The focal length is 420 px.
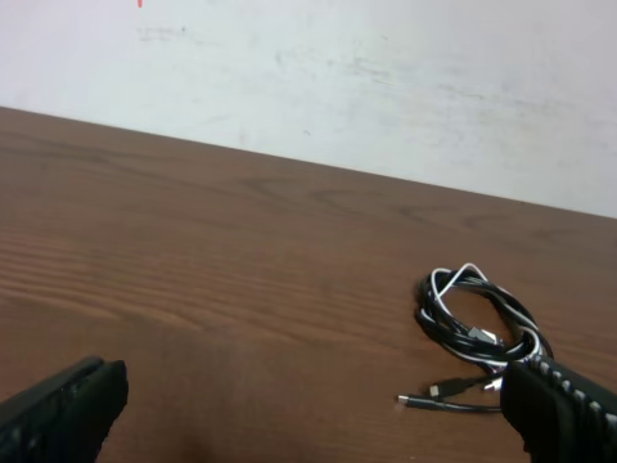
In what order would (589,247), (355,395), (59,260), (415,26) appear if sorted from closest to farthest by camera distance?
1. (355,395)
2. (59,260)
3. (415,26)
4. (589,247)

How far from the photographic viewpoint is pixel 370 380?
0.303 m

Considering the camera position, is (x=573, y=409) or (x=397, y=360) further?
(x=397, y=360)

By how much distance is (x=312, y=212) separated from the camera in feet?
1.613

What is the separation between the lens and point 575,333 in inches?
15.42

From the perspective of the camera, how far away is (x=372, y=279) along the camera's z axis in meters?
0.405

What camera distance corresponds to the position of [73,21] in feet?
1.701

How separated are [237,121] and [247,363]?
15.04 inches

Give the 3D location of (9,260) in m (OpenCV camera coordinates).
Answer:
(-0.240, 0.023, 0.338)

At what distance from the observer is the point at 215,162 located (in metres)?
0.556

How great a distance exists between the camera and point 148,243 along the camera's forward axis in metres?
0.389

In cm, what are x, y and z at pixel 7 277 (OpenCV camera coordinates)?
(-23.1, 3.5, 32.3)

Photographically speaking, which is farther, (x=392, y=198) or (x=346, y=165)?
(x=346, y=165)

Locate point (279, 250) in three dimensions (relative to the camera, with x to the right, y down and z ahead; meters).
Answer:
(-0.028, 0.018, 0.417)

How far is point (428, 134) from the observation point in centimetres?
58.8

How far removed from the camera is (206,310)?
332 mm

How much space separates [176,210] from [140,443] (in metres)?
0.255

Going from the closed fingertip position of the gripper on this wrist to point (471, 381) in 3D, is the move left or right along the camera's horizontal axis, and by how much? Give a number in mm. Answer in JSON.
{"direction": "right", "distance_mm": 123}

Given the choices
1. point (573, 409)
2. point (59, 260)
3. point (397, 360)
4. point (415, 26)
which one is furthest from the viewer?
point (415, 26)

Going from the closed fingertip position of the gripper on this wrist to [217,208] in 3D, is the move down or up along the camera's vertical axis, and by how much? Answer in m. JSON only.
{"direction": "up", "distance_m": 0.059}

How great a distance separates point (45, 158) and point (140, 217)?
0.164 meters

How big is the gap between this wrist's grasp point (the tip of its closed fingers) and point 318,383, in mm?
210

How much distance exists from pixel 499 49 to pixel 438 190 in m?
0.201

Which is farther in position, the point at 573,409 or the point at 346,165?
the point at 346,165

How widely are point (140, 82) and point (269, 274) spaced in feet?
1.143

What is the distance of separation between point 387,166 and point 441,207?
10.2 centimetres

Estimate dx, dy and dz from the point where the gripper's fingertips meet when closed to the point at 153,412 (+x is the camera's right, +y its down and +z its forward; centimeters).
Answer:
(-9.5, 7.5, 15.8)
